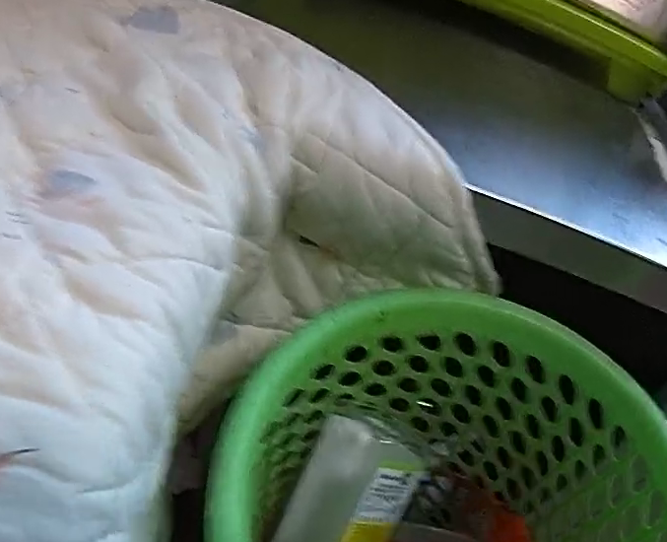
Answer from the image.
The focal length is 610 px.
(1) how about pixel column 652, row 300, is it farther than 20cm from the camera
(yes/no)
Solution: Yes.
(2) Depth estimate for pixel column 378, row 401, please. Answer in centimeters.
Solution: Approximately 37cm.
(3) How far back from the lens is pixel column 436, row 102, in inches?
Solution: Approximately 14in.
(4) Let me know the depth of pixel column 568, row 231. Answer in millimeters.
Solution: Approximately 311mm.
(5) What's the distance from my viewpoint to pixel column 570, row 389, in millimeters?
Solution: Approximately 347mm.
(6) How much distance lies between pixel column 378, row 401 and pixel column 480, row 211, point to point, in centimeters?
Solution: Approximately 13cm.
